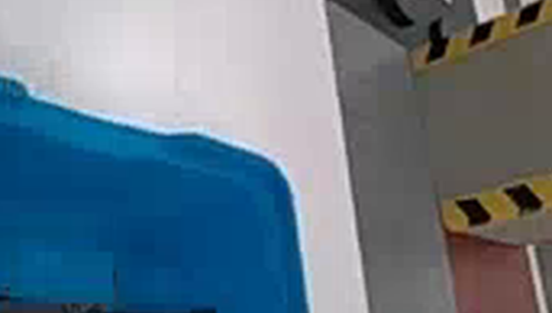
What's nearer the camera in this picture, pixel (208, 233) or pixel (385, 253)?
Pixel (208, 233)
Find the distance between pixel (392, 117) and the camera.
About 2.41 m
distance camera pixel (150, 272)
About 0.40 m
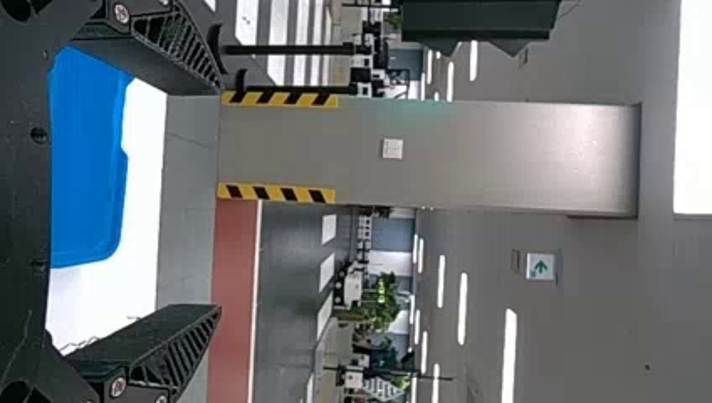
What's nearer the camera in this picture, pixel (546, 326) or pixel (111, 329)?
Pixel (111, 329)
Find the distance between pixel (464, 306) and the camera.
About 6.31 m
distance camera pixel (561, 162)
About 2.24 m
